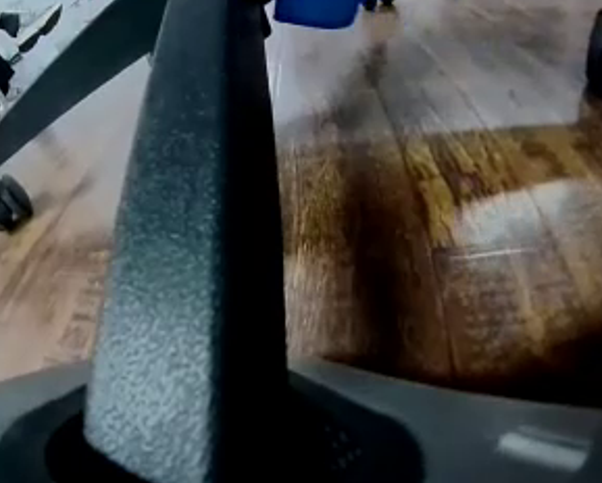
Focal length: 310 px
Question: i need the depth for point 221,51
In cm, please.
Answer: 9

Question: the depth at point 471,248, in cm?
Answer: 17

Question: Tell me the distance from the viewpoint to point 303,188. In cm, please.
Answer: 22

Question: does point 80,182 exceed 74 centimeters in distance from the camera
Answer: no

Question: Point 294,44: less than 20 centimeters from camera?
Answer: no

